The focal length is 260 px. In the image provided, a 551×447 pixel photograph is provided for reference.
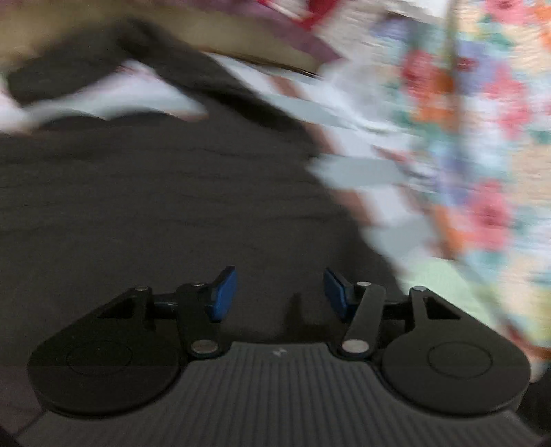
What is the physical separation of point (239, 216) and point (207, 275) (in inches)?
2.55

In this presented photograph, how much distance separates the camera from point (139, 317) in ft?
0.222

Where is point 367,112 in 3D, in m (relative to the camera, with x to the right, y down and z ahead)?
(0.195, -0.216, 0.504)

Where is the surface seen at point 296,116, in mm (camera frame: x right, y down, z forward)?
(30, -152, 387)

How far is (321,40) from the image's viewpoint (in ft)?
1.434

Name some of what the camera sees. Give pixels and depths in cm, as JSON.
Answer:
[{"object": "floral blanket", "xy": [482, 144], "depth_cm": 40.5}, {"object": "checked bedsheet", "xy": [362, 169], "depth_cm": 39.7}, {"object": "dark grey knit sweater", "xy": [165, 193], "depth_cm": 20.2}]

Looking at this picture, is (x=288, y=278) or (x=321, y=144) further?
(x=321, y=144)

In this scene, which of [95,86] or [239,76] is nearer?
[95,86]

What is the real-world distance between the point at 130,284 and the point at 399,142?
1.814 feet

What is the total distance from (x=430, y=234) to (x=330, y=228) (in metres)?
0.265

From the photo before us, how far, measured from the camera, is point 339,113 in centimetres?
47.1

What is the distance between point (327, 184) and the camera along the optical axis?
0.326 meters

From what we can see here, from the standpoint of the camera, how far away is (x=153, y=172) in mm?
207

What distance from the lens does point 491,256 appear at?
38.7 cm

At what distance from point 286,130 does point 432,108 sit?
1.436 ft

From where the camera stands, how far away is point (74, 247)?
0.467 feet

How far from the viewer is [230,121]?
0.884 ft
